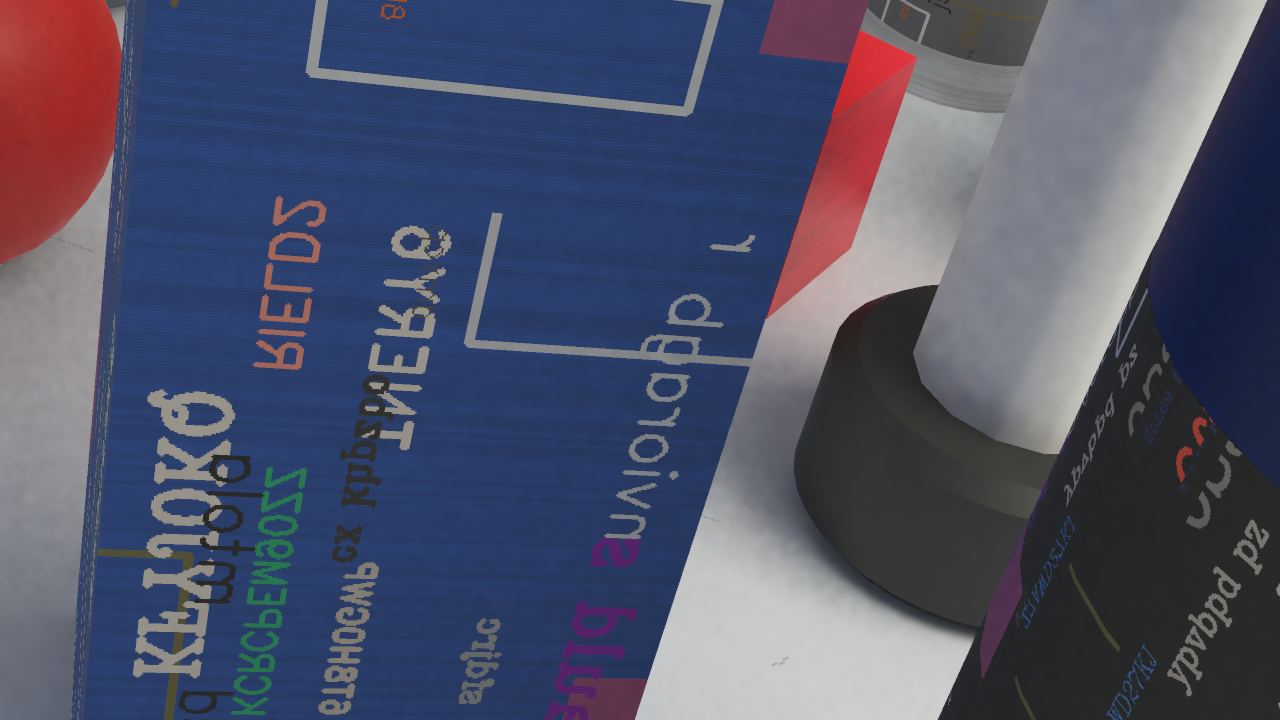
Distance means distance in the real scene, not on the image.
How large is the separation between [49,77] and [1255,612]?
0.25 metres

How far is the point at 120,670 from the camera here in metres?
0.23

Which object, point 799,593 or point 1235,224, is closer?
point 1235,224

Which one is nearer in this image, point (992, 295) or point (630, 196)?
point (630, 196)

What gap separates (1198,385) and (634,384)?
0.07 m

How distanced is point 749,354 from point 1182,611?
64mm

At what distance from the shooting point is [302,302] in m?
0.20

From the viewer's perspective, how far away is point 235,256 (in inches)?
7.73

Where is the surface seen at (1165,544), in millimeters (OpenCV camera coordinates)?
(45, 16, 169)

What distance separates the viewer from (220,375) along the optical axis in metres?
0.20

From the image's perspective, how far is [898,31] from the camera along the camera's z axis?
0.54 meters

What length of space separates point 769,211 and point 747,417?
7.93 inches

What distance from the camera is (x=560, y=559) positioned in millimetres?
231

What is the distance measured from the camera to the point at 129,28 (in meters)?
0.23

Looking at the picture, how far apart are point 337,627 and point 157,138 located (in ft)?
0.23

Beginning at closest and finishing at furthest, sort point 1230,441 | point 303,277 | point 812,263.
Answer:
point 1230,441
point 303,277
point 812,263

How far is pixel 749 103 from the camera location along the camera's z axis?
0.20 metres

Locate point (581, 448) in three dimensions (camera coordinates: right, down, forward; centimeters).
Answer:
(-0.7, 1.0, 22.1)

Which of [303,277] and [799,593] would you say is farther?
[799,593]

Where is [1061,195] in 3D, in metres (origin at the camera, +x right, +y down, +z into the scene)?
(0.071, -0.028, 0.330)

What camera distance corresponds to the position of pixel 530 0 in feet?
0.61

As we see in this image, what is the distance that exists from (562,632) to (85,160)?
17.1 centimetres

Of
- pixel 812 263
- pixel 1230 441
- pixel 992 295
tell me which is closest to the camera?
pixel 1230 441
